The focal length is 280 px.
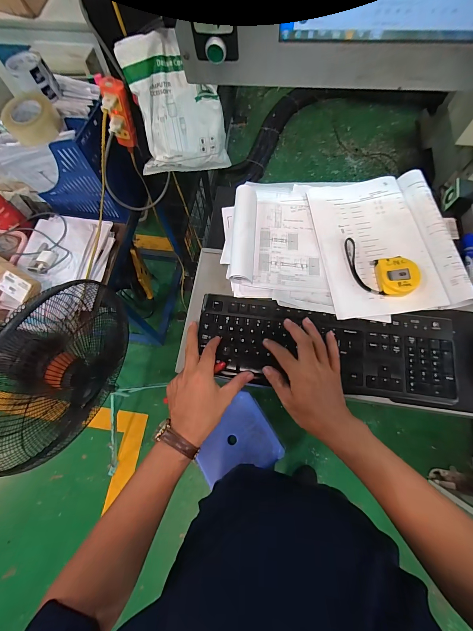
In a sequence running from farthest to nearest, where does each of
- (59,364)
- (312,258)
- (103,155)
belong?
(103,155) → (59,364) → (312,258)

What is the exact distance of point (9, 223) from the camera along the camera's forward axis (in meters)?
0.929

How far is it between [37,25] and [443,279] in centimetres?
185.9

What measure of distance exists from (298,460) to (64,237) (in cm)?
139.4

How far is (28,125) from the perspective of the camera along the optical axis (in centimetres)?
69.8

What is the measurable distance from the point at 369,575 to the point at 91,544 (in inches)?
12.51

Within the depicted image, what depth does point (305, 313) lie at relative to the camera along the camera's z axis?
1.661 ft

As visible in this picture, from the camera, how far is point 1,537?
4.750 ft

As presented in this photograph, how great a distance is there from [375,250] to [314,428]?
14.50 inches

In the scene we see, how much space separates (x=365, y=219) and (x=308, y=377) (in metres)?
0.378

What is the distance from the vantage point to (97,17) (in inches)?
23.14

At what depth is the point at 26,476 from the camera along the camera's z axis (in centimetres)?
147.8

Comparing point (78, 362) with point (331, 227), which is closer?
point (331, 227)

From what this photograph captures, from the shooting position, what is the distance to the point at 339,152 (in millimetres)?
2335

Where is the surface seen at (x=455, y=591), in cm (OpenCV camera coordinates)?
(23.2, 29.2, 29.4)

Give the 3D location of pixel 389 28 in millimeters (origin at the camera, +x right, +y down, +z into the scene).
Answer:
(196, -369, 358)

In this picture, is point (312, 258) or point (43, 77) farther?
point (43, 77)

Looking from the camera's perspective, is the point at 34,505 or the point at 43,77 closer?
the point at 43,77

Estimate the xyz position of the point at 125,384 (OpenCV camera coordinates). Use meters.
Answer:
(-0.681, 0.425, 1.705)

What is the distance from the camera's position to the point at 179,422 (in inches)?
16.10

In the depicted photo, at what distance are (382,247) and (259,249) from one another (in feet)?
0.796

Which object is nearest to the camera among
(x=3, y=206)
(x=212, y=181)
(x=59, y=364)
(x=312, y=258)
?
(x=312, y=258)

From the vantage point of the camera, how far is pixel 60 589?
318 mm
